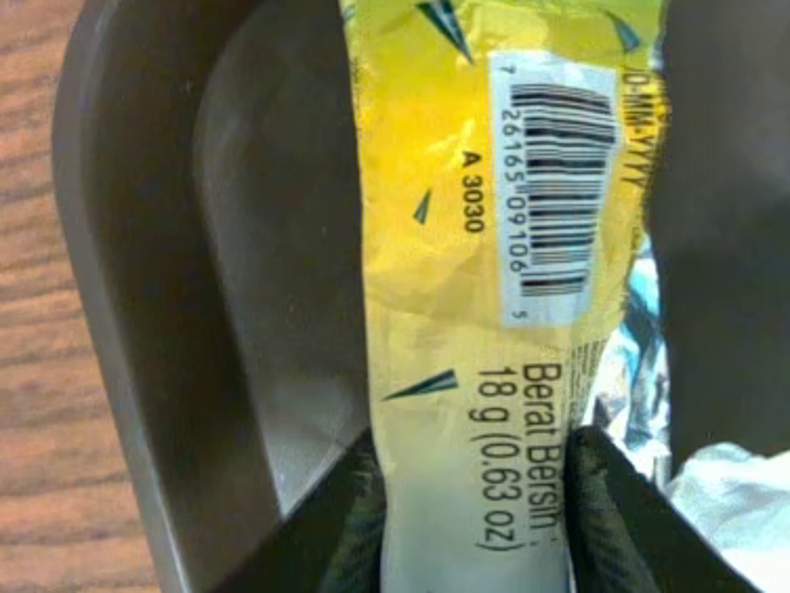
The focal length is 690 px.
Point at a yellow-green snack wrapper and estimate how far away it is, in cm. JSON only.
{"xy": [501, 32], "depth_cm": 7.7}
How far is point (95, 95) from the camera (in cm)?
10.3
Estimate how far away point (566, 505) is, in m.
0.08
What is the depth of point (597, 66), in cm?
7.9
